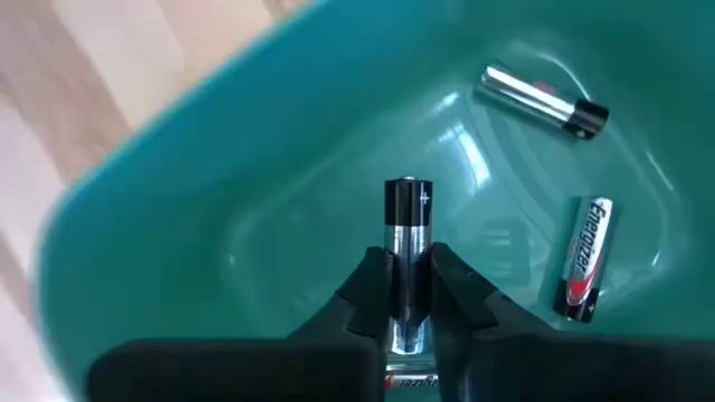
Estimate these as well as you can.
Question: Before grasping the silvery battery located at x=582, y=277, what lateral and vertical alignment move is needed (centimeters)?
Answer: Move the gripper 7.8 cm right and 2.2 cm down.

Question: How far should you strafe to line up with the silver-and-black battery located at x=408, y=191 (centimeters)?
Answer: 0.3 cm right, approximately.

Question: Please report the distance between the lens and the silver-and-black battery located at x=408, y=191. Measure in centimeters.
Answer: 10.0 cm.

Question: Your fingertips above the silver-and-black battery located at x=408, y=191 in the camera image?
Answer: No.

